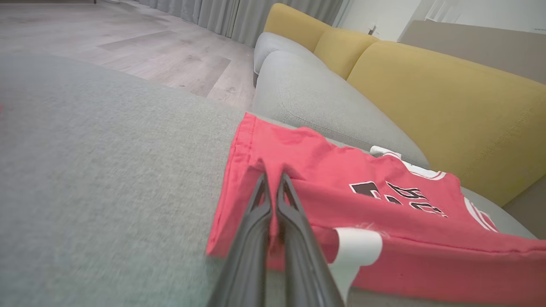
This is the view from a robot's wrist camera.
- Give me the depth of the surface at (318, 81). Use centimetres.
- 85.5 cm.
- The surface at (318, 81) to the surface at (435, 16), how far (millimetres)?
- 1312 mm.
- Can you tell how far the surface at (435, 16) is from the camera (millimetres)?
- 1409 mm.
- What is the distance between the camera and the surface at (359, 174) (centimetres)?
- 26.9 cm.
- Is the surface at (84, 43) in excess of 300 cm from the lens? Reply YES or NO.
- NO.
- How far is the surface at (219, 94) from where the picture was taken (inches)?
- 51.0 in.
